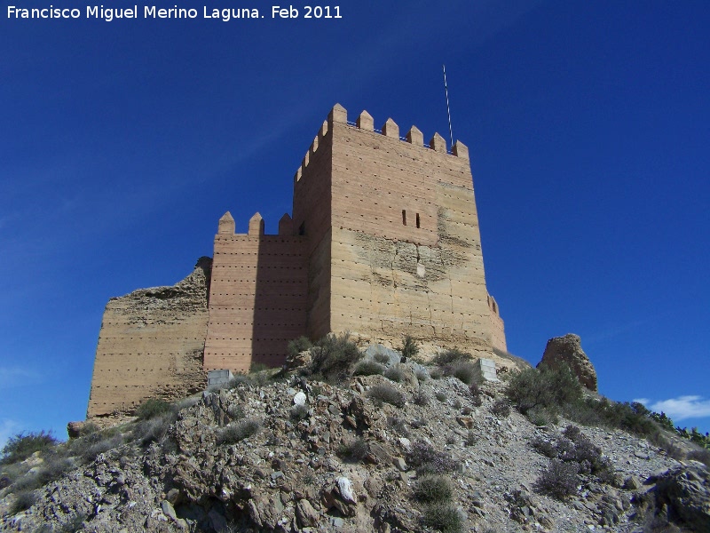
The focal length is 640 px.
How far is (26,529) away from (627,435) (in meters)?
12.7

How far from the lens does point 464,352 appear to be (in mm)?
17375

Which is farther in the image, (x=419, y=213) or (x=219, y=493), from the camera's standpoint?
(x=419, y=213)

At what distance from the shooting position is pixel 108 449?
44.8 ft

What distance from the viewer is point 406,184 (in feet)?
61.9

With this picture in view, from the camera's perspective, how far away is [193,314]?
18234mm

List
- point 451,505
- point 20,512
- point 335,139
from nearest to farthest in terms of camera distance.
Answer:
point 451,505, point 20,512, point 335,139

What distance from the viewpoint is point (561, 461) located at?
12.5 m

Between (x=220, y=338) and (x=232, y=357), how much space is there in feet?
2.13

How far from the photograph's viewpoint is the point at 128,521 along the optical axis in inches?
433

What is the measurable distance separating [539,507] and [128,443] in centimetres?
850

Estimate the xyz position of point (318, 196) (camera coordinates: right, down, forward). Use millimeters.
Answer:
(-1080, -2043, 18781)

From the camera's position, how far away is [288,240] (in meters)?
19.2

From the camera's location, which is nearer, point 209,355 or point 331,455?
point 331,455

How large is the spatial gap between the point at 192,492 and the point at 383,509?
3.45m

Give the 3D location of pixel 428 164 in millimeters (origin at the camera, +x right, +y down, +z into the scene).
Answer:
(2245, -3116, 19641)

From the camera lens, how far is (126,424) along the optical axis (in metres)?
16.4

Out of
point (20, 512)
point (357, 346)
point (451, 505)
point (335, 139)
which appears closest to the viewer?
point (451, 505)

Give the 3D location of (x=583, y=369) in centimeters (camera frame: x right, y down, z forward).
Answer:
(791, 355, 2217)

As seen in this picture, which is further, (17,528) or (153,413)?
(153,413)

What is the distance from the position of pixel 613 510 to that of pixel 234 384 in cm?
800

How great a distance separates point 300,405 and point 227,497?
236 centimetres

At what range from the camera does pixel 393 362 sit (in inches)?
604
